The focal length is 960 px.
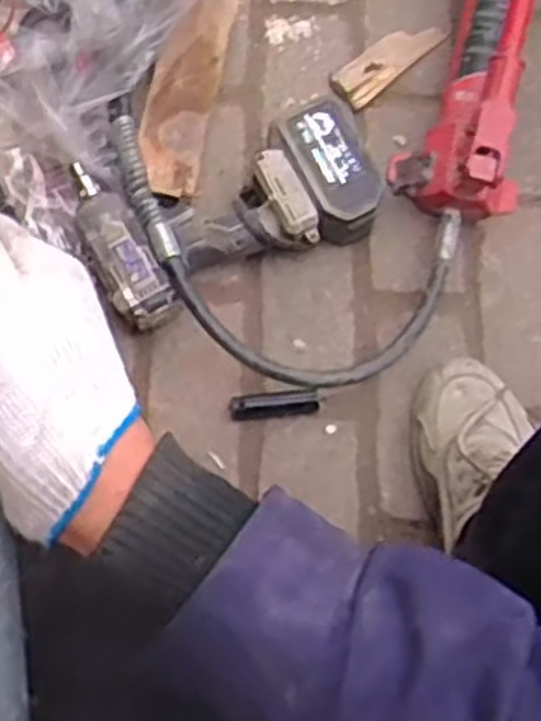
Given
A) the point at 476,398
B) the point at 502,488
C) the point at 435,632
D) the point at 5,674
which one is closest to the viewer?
the point at 435,632

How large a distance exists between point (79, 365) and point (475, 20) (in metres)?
0.658

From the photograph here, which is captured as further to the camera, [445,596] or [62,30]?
[62,30]

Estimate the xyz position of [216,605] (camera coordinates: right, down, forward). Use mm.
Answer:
(-21, 90, 377)

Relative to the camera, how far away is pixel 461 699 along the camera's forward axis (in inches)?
14.76

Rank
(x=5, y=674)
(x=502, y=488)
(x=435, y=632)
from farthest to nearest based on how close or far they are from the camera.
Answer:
(x=502, y=488) → (x=5, y=674) → (x=435, y=632)

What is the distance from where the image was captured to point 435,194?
856 millimetres

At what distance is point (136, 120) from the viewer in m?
0.874

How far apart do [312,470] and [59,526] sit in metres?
0.474

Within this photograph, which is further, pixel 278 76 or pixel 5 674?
pixel 278 76

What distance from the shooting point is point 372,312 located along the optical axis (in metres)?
0.896

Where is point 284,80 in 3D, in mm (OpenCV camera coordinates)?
(15, -275, 924)

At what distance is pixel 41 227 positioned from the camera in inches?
34.29

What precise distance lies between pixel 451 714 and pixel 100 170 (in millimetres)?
601

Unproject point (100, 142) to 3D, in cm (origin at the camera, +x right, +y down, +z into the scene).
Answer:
(-16.2, -20.7, 89.6)

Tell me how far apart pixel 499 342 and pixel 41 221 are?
430mm

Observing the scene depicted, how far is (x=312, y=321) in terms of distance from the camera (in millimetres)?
874

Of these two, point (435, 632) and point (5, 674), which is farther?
point (5, 674)

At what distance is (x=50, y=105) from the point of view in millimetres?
854

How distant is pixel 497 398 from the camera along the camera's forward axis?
0.843 metres

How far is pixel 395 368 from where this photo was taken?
2.951ft

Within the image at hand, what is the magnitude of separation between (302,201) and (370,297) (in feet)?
0.394

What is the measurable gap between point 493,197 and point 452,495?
0.259 metres
